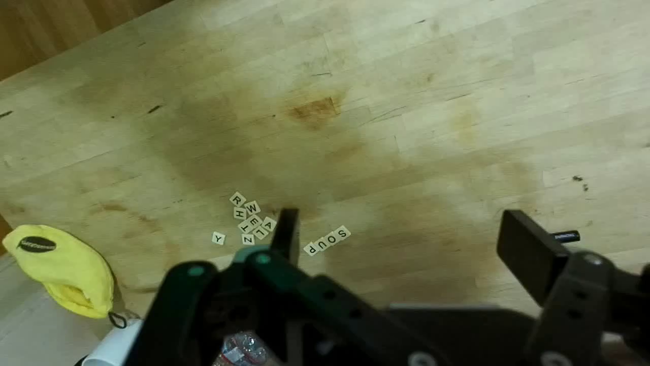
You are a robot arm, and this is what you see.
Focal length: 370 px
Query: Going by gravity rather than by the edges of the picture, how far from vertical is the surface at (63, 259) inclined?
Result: 49°
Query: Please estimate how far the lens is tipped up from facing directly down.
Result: 28°
